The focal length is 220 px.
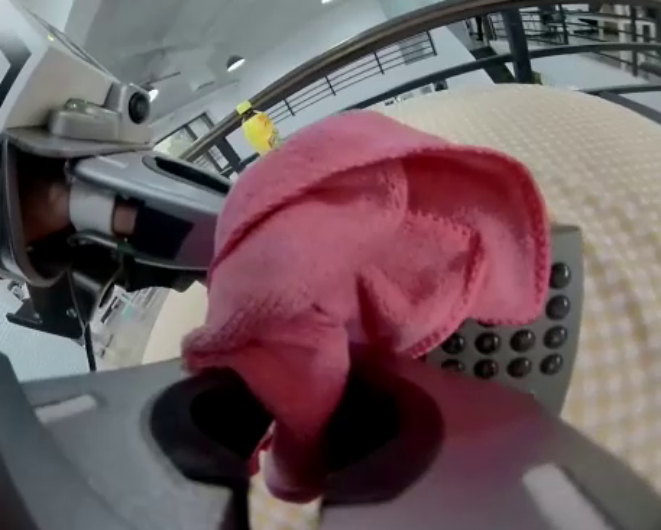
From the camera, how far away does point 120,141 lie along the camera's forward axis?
0.236 feet

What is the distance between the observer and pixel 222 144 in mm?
1044

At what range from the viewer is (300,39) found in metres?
3.61

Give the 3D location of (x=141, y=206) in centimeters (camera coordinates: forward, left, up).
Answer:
(6.5, 7.4, 2.1)

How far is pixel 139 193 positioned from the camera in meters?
0.06

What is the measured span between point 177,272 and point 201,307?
304mm

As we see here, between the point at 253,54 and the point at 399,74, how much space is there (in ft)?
12.90

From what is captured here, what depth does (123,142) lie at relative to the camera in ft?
0.24

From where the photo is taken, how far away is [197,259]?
3.39 inches

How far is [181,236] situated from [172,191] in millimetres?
19

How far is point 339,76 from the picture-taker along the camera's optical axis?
4.62 meters

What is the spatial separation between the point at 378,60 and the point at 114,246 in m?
6.87

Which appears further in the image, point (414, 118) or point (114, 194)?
point (414, 118)

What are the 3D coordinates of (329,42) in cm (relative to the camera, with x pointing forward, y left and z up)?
(373.1, -12.6, 539.2)

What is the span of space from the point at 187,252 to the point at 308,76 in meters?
0.91

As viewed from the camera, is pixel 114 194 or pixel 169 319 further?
pixel 169 319

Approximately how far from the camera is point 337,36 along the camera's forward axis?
3.60m

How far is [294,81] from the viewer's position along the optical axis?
0.67 metres

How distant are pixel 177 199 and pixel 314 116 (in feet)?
23.30

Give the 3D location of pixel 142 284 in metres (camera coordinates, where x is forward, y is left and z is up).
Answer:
(0.122, 0.130, -0.019)
